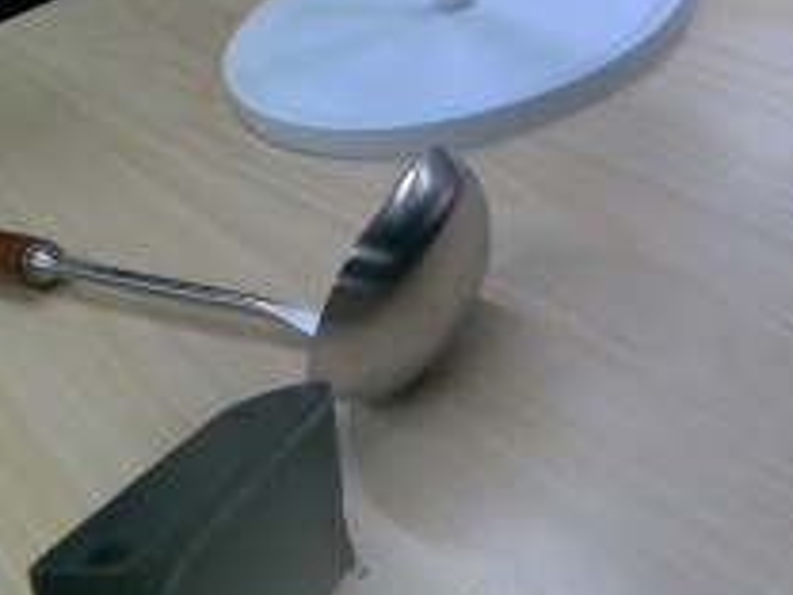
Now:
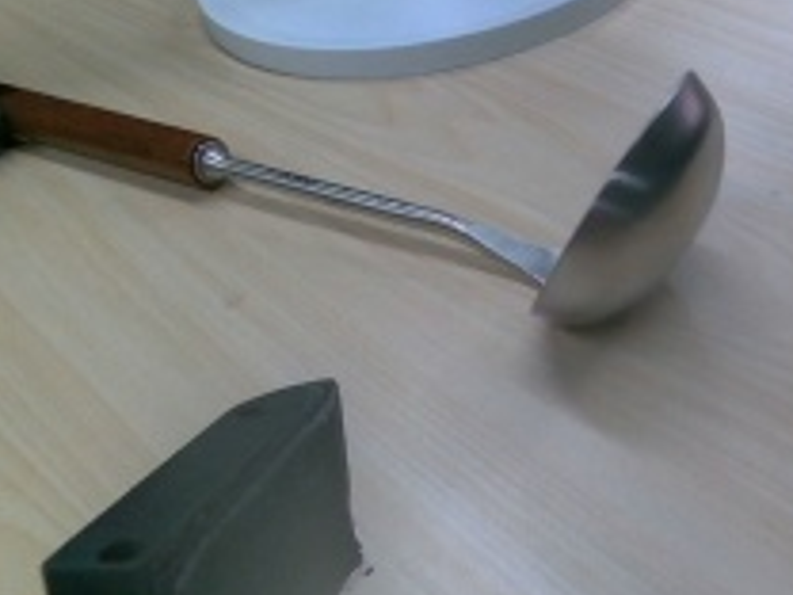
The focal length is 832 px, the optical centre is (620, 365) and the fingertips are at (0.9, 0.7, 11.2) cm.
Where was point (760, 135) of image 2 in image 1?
out of view
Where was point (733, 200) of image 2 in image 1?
[777, 295]
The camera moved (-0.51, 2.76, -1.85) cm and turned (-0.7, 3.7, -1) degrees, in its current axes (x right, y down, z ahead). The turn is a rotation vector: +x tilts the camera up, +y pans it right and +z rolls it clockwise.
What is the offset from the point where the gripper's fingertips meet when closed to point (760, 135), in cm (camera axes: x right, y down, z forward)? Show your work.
Same point in image 1: out of view, so can't triangulate
Depth by eye ≈ 27.1 cm
Right of the camera = (x - centre x) · depth / focal length = (760 - 620) · 27.1 / 832 = 4.6 cm
Down from the camera = (y - centre y) · depth / focal length = (135 - 365) · 27.1 / 832 = -7.5 cm
Offset = (right, down, depth) - fingertips = (4.6, -7.5, 27.1) - (0.9, 0.7, 11.2) = (3.7, -8.2, 15.9) cm
Between the fingers? no
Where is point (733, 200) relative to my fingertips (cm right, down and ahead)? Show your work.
Same point in image 1: (777, 295)
Lens distortion: small
With the camera's turn undone = (777, 295) rotated by (0.7, -3.7, 1) degrees = (723, 288)
Disparity in y = 288 - 200 = 88 px
Pixels from centre = 288 - 365 = -77 px
Depth = (focal length · move down - pixels from centre · move ahead) / disparity = (832 · 2.76 - (-77) · (-1.85)) / 88 = (2296.32 - 142.45) / 88 = 2153.87 / 88 = 24.5 cm
Right of the camera = (x - centre x) · depth / focal length = (733 - 620) · 24.5 / 832 = 3.3 cm
Down from the camera = (y - centre y) · depth / focal length = (200 - 365) · 24.5 / 832 = -4.9 cm
Offset = (right, down, depth) - fingertips = (3.3, -4.9, 24.5) - (0.9, 0.7, 11.2) = (2.4, -5.6, 13.3) cm
Between the fingers? no
